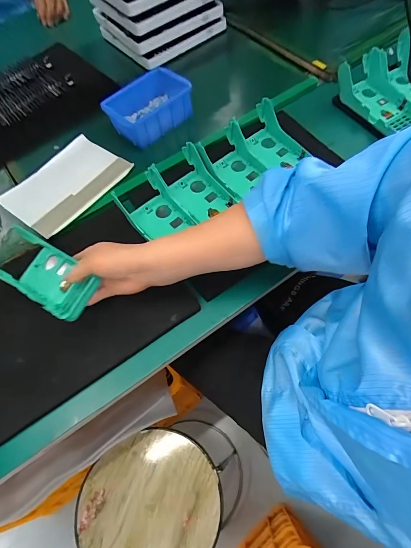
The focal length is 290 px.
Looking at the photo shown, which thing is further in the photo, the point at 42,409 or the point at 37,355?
the point at 37,355

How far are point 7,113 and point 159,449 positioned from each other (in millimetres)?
741

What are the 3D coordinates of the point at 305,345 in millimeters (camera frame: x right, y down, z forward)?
(142, 105, 386)

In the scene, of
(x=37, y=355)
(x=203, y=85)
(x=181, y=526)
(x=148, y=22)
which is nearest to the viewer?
(x=37, y=355)

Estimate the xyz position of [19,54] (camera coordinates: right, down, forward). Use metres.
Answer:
(-0.473, -0.551, 0.887)

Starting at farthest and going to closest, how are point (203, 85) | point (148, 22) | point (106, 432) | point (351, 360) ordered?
point (203, 85), point (148, 22), point (106, 432), point (351, 360)

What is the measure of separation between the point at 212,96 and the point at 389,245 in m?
0.698

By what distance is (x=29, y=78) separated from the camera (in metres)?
0.710

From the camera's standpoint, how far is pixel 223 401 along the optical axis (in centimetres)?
48.8

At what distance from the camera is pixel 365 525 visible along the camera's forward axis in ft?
0.910

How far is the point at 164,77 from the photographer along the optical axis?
0.617 meters

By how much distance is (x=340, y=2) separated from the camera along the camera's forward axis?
74.8cm

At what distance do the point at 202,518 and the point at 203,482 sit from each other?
6.2 centimetres

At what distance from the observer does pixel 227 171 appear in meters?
0.531

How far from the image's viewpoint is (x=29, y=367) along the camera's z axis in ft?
1.375

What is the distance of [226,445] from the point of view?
3.104 ft

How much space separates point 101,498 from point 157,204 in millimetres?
575

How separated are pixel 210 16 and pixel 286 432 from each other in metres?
0.845

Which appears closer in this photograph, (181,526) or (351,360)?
(351,360)

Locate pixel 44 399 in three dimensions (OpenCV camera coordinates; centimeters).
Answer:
(-21.5, 17.7, 39.3)

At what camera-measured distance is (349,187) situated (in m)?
0.260

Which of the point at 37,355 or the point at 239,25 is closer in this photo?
the point at 37,355

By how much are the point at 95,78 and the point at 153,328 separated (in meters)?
0.594
